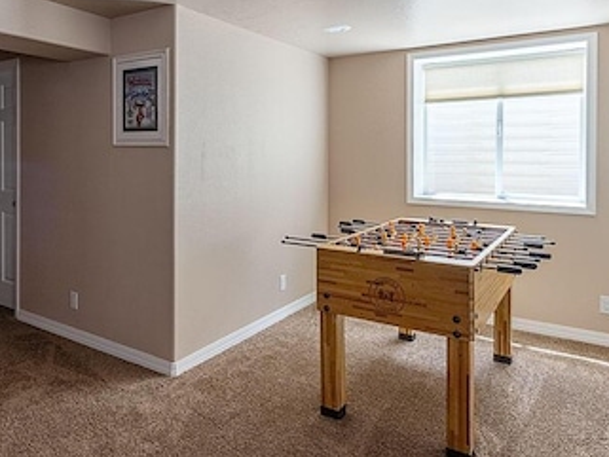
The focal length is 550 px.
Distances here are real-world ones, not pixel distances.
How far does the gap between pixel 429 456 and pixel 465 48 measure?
3.04m

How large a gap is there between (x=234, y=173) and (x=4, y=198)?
7.00 ft

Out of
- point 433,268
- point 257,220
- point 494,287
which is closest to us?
point 433,268

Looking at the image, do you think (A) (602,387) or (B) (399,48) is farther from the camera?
(B) (399,48)

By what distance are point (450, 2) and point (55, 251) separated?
3107mm

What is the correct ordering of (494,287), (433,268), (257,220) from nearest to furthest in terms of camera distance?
1. (433,268)
2. (494,287)
3. (257,220)

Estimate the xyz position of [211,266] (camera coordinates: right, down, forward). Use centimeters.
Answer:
(-63, 24, 362)

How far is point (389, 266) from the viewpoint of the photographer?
2702 mm

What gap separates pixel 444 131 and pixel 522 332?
164 cm

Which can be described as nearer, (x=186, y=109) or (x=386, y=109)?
(x=186, y=109)

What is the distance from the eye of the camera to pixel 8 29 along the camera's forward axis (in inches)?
106

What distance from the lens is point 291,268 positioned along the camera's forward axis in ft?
15.2

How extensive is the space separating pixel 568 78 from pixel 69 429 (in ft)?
13.0

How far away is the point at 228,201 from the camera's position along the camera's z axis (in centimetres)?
375

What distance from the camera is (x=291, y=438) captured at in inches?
106

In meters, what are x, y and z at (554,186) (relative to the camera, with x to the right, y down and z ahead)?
(1.80, -0.33, 4.33)

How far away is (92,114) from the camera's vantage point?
3496 millimetres

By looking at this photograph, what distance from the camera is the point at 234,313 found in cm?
391

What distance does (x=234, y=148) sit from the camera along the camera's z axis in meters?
3.77

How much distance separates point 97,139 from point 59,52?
24.1 inches

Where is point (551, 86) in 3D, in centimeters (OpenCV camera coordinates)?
(176, -106, 422)

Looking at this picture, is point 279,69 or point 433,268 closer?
point 433,268

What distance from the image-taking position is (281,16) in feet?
11.3
